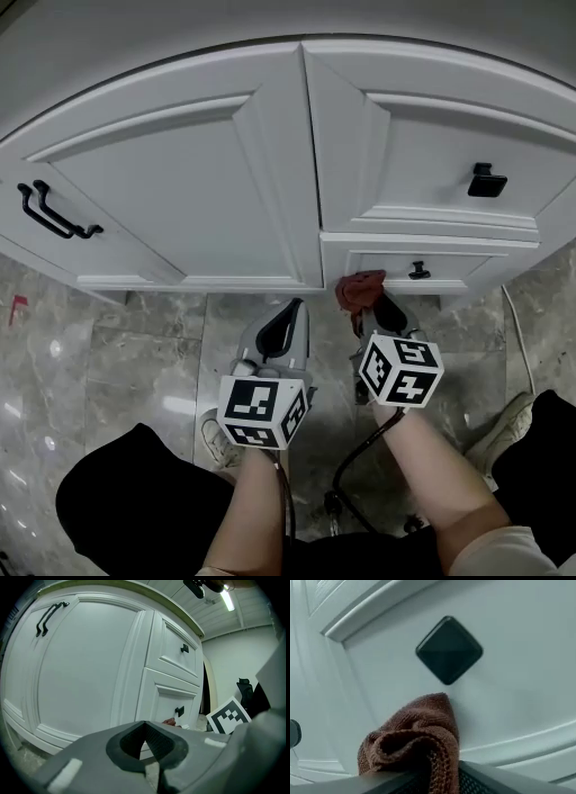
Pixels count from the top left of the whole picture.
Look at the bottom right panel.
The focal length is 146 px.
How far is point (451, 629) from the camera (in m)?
0.076
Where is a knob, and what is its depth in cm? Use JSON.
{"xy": [448, 651], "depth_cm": 7.9}
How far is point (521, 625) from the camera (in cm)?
8.3
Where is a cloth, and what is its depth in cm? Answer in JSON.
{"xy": [424, 758], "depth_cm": 9.5}
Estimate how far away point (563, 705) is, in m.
0.087
